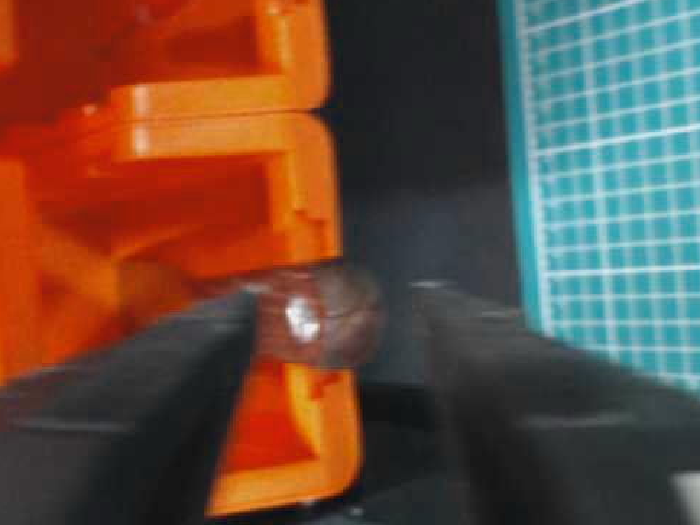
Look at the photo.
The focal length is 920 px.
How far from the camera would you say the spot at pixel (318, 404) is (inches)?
about 10.1 in
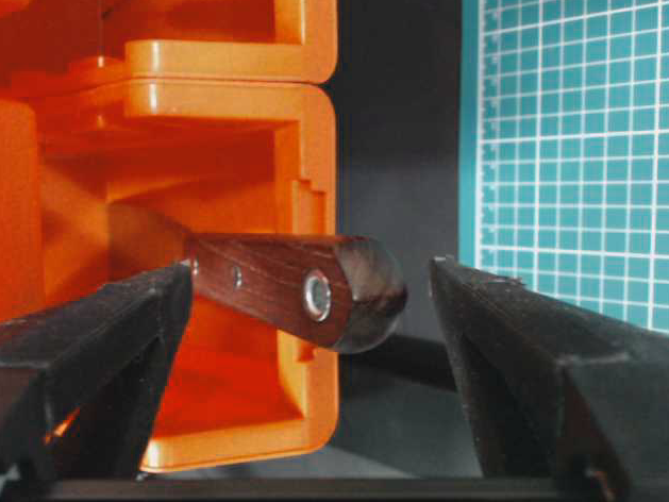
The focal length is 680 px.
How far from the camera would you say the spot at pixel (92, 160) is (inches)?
about 12.1 in
